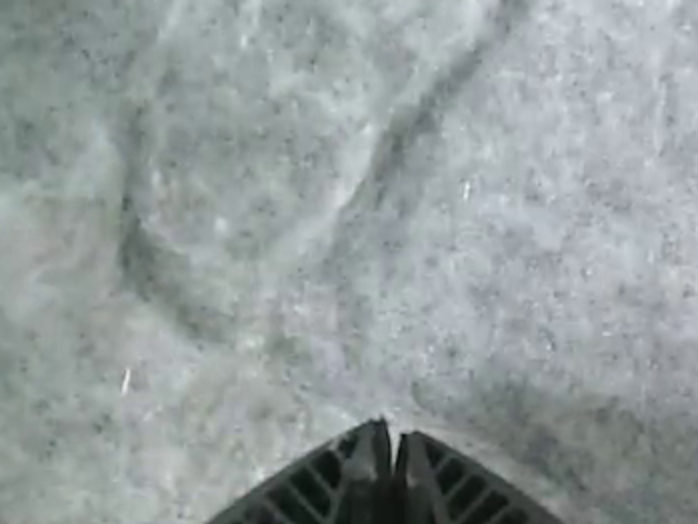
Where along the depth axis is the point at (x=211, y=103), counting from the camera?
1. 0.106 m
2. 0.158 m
2.

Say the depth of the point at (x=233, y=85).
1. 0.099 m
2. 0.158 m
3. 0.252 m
2.

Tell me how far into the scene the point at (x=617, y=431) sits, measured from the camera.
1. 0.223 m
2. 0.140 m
2.

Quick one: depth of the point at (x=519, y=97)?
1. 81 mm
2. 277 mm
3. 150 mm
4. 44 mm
3.

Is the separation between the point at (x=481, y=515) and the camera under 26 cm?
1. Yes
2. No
1.

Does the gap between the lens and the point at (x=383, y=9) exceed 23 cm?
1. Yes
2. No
2.

